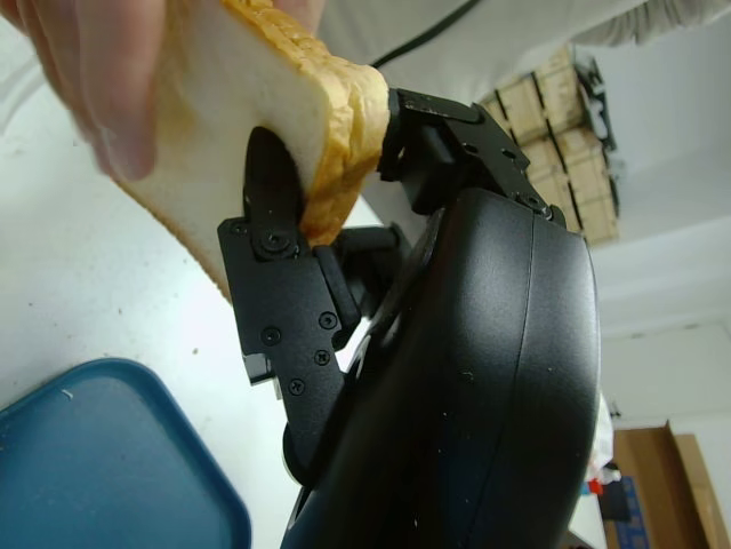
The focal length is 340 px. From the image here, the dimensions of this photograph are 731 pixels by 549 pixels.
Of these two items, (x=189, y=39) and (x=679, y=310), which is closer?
(x=189, y=39)

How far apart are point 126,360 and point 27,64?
200mm

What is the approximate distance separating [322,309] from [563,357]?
0.152 feet

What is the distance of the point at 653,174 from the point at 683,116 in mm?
537

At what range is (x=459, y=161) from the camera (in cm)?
9.6

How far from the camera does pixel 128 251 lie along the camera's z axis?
0.229 metres

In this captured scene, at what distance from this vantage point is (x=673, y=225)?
279.5 cm

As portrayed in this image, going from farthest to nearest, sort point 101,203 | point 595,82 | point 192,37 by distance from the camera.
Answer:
point 595,82, point 101,203, point 192,37

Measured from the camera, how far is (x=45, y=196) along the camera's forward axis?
7.82 inches

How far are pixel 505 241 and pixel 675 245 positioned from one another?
12.756 ft

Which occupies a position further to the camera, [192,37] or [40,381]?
[40,381]

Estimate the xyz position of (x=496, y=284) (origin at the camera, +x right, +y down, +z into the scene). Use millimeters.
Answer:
(26, 3, 64)

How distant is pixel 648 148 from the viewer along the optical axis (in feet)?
9.160

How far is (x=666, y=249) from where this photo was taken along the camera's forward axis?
2937mm

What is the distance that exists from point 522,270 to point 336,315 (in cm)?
3.9

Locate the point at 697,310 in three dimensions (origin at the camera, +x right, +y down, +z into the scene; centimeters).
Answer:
(320.0, 38.0, 316.0)

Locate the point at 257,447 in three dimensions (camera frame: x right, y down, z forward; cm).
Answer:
(-7.5, 13.6, 26.3)

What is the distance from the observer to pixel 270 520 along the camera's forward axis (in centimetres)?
25.2

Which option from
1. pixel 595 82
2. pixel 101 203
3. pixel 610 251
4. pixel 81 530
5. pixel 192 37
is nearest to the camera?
pixel 192 37

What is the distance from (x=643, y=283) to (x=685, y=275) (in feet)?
1.032

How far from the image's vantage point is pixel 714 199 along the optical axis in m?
2.661

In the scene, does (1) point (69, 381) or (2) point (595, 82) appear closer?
(1) point (69, 381)

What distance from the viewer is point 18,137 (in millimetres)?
196
